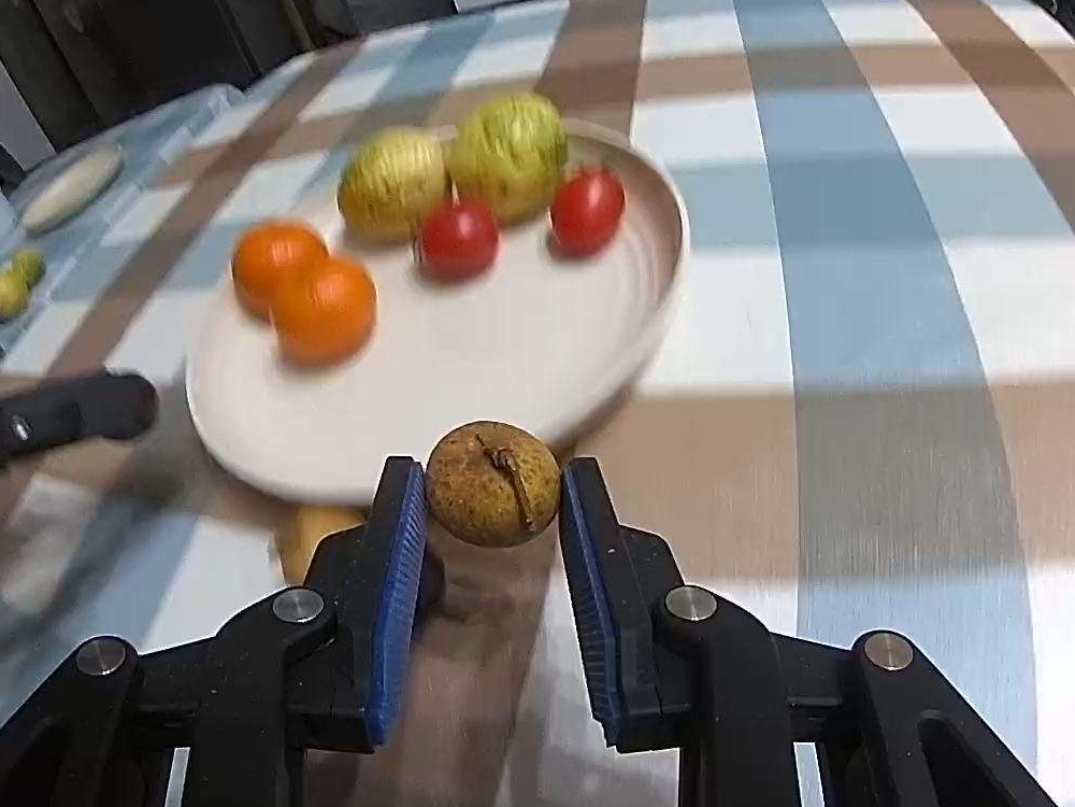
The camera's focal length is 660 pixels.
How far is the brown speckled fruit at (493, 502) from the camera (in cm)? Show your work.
True size ≈ 2.5 cm
Edges: (493, 422), (493, 548)
Size in pixels = 548 − 422 = 126 px
Depth = focal length × true size ÷ size in pixels = 660 × 2.5 ÷ 126 = 13.1 cm
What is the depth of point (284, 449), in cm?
23.0
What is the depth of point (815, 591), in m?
0.14
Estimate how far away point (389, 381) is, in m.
0.24
